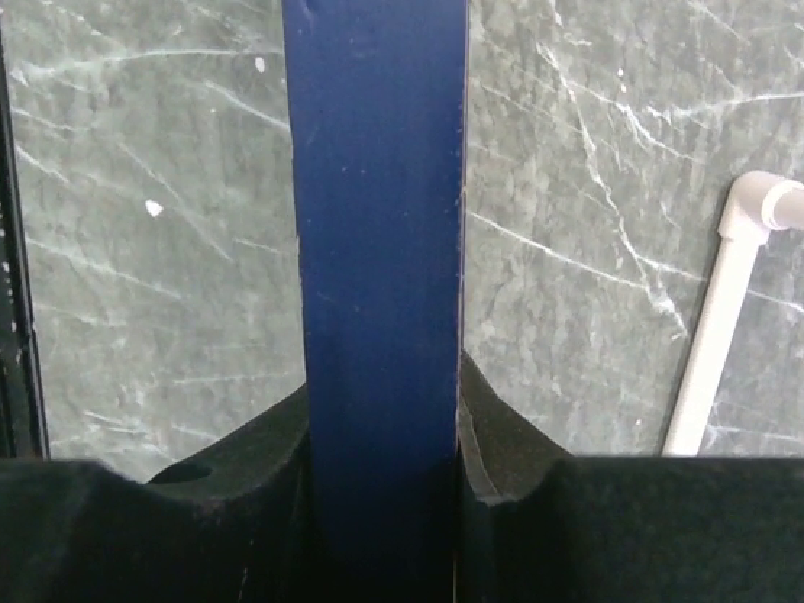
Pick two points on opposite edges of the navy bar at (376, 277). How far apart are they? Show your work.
Real span: about 1.8 cm
Opposite edges: (302, 277), (461, 277)
Span in pixels = 461 - 302 = 159 px
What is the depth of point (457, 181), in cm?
7.0
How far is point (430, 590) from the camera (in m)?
0.088
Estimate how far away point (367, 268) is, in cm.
7.3
